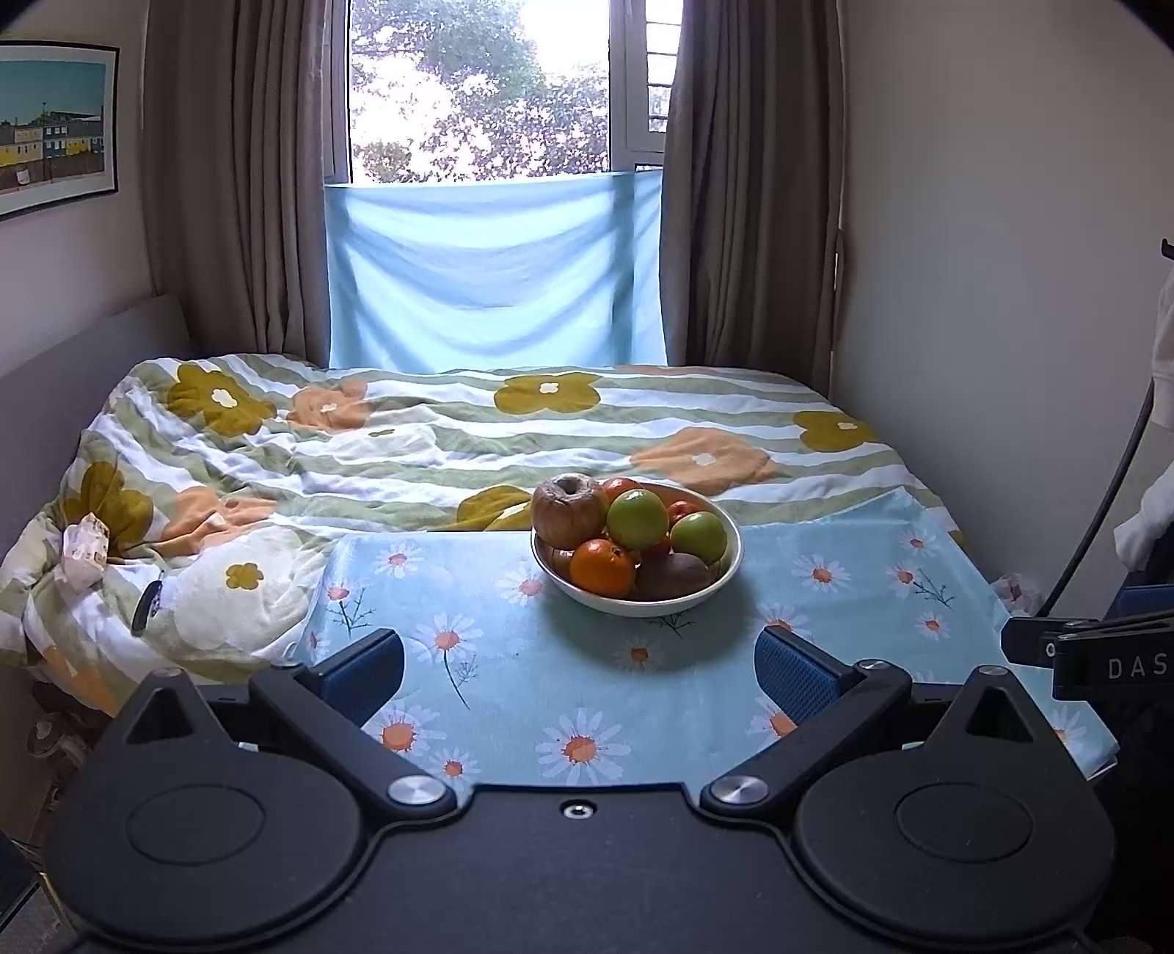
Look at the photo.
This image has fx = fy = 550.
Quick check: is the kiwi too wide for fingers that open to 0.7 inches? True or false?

True.

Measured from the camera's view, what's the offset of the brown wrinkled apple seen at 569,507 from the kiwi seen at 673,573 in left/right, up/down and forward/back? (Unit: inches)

Left: 3.5 inches / up: 2.2 inches / forward: 0.6 inches.

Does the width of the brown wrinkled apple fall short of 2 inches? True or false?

False.

